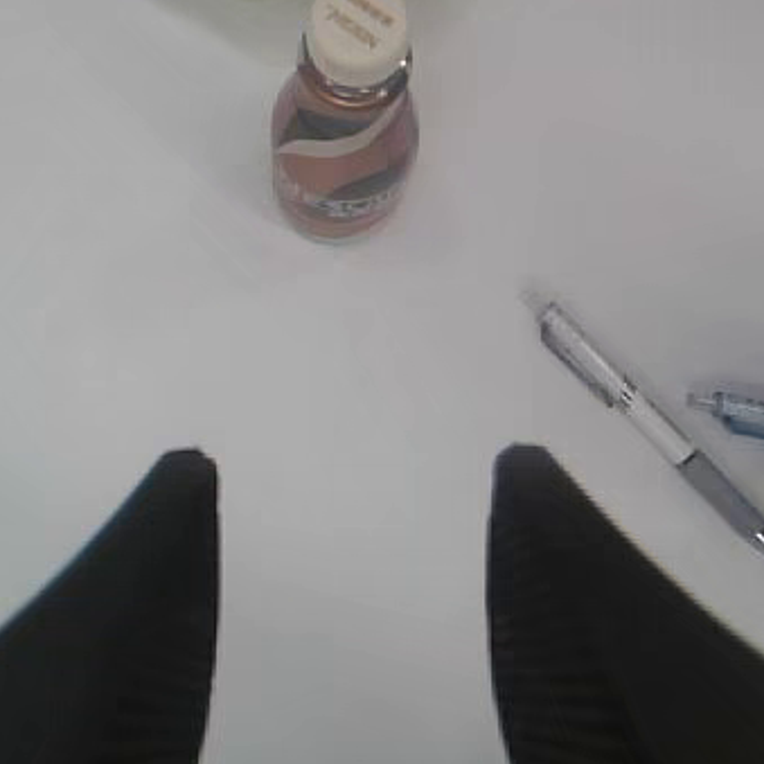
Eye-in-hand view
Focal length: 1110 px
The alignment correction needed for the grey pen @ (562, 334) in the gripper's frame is 92 mm to the right and 136 mm down.
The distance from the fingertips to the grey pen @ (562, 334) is 365 mm.
